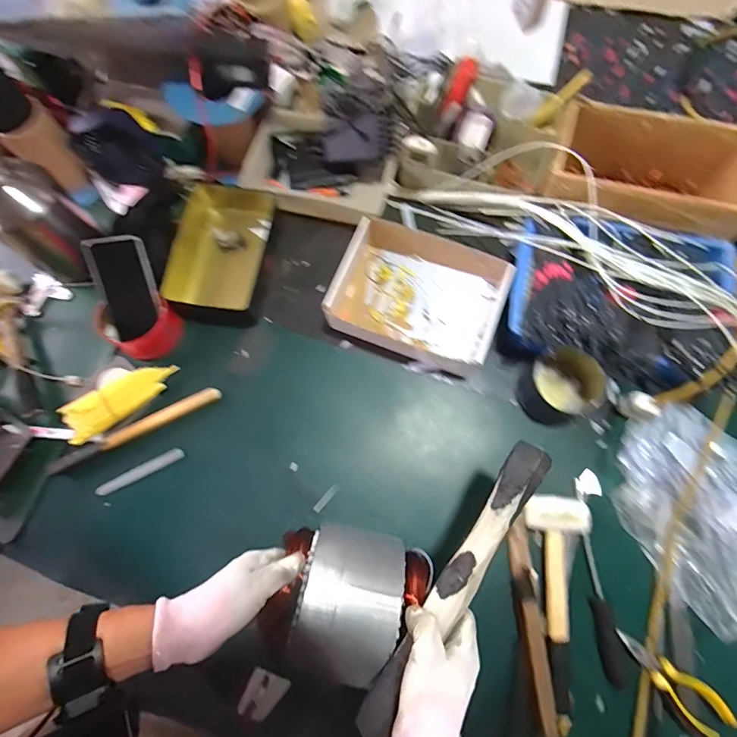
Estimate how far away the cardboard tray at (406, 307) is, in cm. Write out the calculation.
Edge pixels: (338, 266), (498, 325)
Physical span across the line of sight ≈ 26.7 cm
Span in the image = √((498 - 338)² + (325 - 266)²) = 171 px
Focal length ≈ 420 px
Distance from the camera = focal length × physical span / span in the image = 420 × 26.7 / 171 = 65.6 cm
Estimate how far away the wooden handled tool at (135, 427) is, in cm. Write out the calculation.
Edge pixels: (47, 471), (220, 391)
Physical span across the line of sight ≈ 29.2 cm
Span in the image = √((220 - 47)² + (471 - 391)²) = 191 px
Distance from the camera = focal length × physical span / span in the image = 420 × 29.2 / 191 = 64.2 cm
